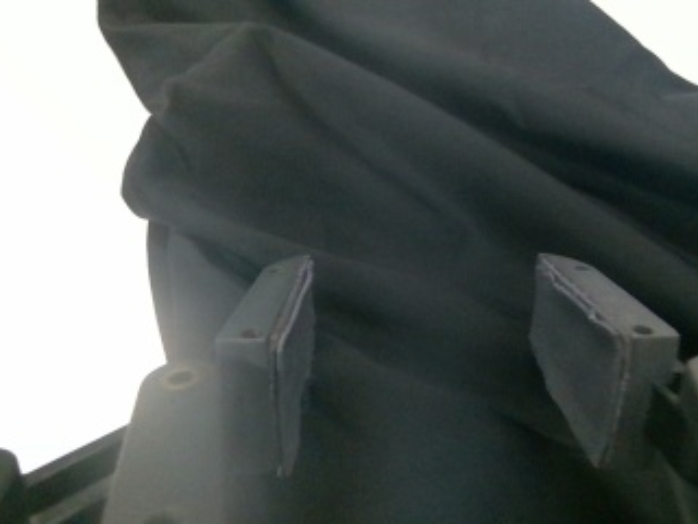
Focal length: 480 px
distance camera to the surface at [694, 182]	0.141 meters
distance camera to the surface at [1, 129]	0.209 meters
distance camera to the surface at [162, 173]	0.178 meters
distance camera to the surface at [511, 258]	0.156 meters
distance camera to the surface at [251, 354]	0.070 meters
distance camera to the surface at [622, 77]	0.169 meters
